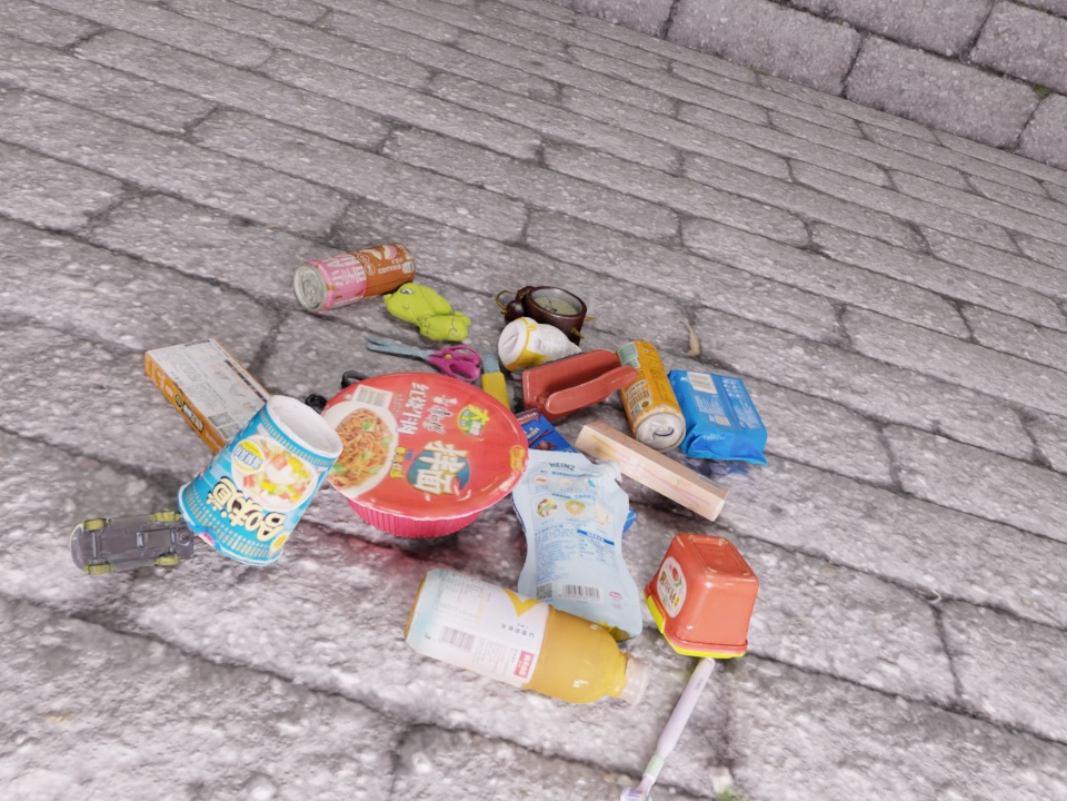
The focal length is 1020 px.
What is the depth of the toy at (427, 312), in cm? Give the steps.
Edge pixels: (395, 290), (466, 338)
True size ≈ 10.0 cm
Size in the image = √((466 − 395)² + (338 − 290)²) = 86 px
Depth = focal length × true size / size in the image = 1020 × 10.0 / 86 = 118.6 cm
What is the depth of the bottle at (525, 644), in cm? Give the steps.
Edge pixels: (412, 604), (646, 684)
True size ≈ 19.2 cm
Size in the image = √((646 − 412)² + (684 − 604)²) = 247 px
Depth = focal length × true size / size in the image = 1020 × 19.2 / 247 = 79.3 cm
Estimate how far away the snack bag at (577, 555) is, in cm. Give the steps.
Edge pixels: (579, 453), (588, 620)
True size ≈ 14.9 cm
Size in the image = √((588 − 579)² + (620 − 453)²) = 167 px
Depth = focal length × true size / size in the image = 1020 × 14.9 / 167 = 91.0 cm
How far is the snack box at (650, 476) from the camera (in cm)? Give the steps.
Edge pixels: (580, 431), (723, 506)
True size ≈ 16.5 cm
Size in the image = √((723 − 580)² + (506 − 431)²) = 161 px
Depth = focal length × true size / size in the image = 1020 × 16.5 / 161 = 104.5 cm
